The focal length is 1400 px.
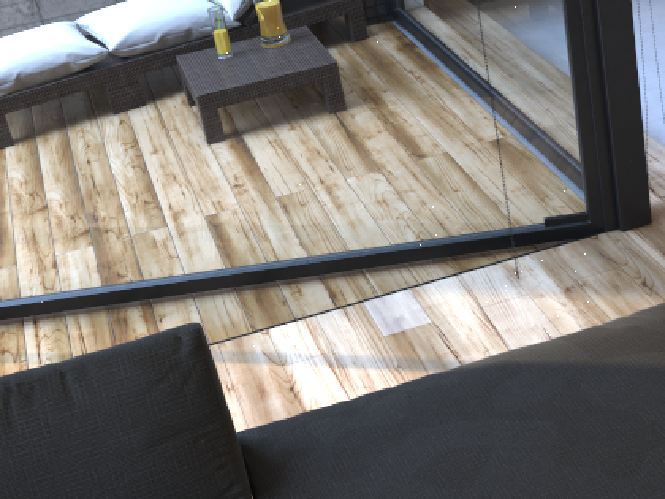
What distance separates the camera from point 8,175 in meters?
4.17

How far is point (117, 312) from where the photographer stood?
170 inches

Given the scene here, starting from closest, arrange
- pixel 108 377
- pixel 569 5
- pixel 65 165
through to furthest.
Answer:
pixel 108 377
pixel 569 5
pixel 65 165

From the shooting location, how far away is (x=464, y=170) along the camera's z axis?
13.4 feet

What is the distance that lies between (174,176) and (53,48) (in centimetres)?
49

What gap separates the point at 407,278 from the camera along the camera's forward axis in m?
4.16

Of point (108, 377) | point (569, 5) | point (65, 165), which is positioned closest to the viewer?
point (108, 377)

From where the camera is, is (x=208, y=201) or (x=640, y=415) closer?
(x=640, y=415)

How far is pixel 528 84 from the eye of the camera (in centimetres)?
395

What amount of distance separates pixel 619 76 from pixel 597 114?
0.42 feet

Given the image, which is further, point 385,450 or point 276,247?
point 276,247

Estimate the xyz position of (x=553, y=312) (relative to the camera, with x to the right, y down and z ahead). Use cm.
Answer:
(59, 17, 374)

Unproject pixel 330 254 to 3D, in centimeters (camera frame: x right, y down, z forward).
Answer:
(0, 1, 423)

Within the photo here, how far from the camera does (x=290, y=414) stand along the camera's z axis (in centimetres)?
354

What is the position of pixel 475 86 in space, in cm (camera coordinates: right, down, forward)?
(41, -46, 396)

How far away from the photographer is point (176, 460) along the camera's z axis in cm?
254

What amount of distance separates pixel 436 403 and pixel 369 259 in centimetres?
147

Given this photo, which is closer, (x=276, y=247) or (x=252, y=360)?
(x=252, y=360)

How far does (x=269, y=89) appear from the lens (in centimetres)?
400

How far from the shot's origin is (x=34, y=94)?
4.05 m

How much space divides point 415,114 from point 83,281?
44.4 inches

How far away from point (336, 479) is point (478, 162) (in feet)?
5.42

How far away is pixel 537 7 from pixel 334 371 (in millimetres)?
1145
